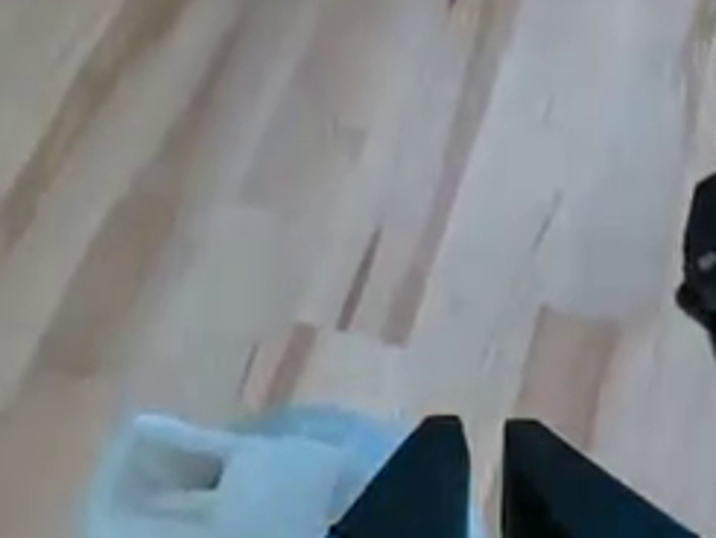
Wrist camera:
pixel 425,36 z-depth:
43cm
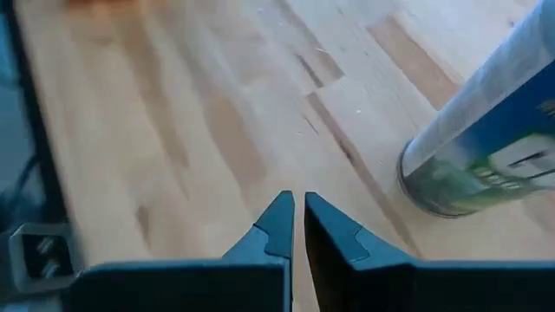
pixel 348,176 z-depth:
23cm
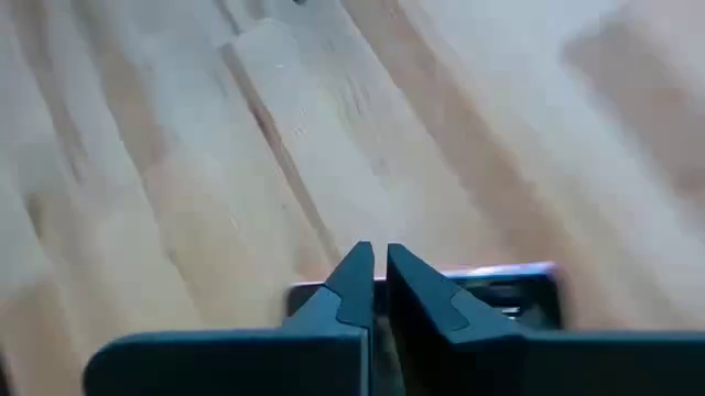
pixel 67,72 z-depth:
27cm
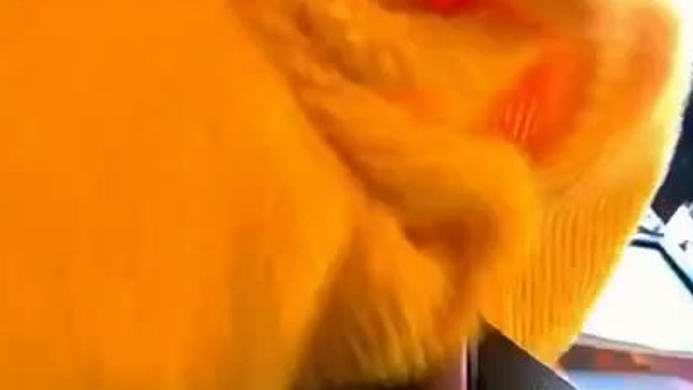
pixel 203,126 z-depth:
8cm
